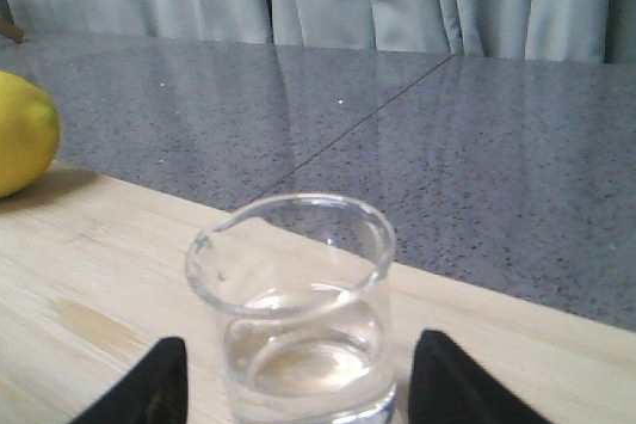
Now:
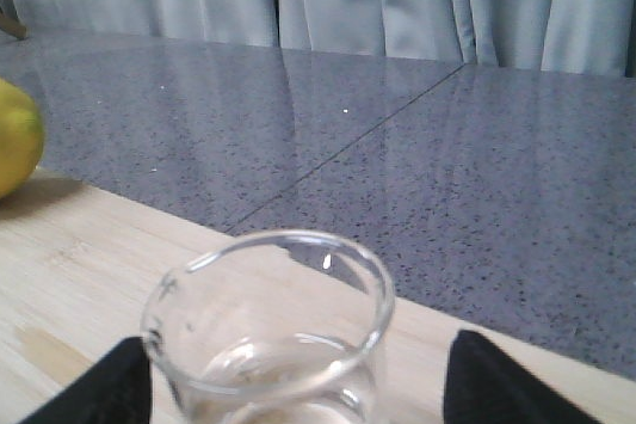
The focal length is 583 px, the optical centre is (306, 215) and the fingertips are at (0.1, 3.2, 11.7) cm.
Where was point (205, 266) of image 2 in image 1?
[232, 226]
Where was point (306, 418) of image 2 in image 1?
[319, 357]
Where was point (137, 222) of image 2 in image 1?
[152, 206]
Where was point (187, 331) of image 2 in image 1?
[220, 279]
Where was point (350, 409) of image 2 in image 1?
[357, 348]
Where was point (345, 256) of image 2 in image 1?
[351, 215]
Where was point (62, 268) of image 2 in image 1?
[86, 248]
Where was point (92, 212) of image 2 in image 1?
[108, 198]
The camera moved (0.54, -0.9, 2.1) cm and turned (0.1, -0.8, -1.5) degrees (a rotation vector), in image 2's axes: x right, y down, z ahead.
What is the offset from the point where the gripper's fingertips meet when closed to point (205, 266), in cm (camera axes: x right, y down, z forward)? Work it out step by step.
In image 1: (232, 226)
Lens distortion: small
With the camera's turn undone = (232, 226) rotated by (-0.1, 0.8, 1.5) degrees = (240, 225)
Shift in y = 225 − 266 = -41 px
Pixels from centre = 225 − 215 = 10 px
Depth = (focal length × move down − pixels from centre × move ahead) / shift = (583 × (-0.9) − 10 × 2.1) / (-41) = (-524.7 − 21) / (-41) = -545.7 / (-41) = 13.3 cm
Right of the camera = (x − centre x) × depth / focal length = (205 − 306) × 13.3 / 583 = -2.3 cm
Down from the camera = (y − centre y) × depth / focal length = (266 − 215) × 13.3 / 583 = 1.2 cm
From the fingertips = (right, down, depth) − fingertips = (-2.3, 1.2, 13.3) − (0.1, 3.2, 11.7) = (-2.4, -2.0, 1.6) cm
Would closing now pinch that exact spot? no
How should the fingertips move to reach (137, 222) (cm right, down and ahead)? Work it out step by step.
In image 1: (152, 206)
Lens distortion: small
With the camera's turn undone = (152, 206) rotated by (-0.1, 0.8, 1.5) degrees = (161, 203)
Shift in x = 161 − 137 = 24 px
Pixels from centre = 161 − 306 = -145 px
Depth = (focal length × move right − pixels from centre × move ahead) / shift = (583 × 0.54 − (-145) × 2.1) / 24 = (314.82 − (-304.5)) / 24 = 619.32 / 24 = 25.8 cm
Right of the camera = (x − centre x) × depth / focal length = (137 − 306) × 25.8 / 583 = -7.5 cm
Down from the camera = (y − centre y) × depth / focal length = (222 − 215) × 25.8 / 583 = 0.3 cm
From the fingertips = (right, down, depth) − fingertips = (-7.5, 0.3, 25.8) − (0.1, 3.2, 11.7) = (-7.6, -2.9, 14.1) cm
Would closing now pinch that exact spot? no
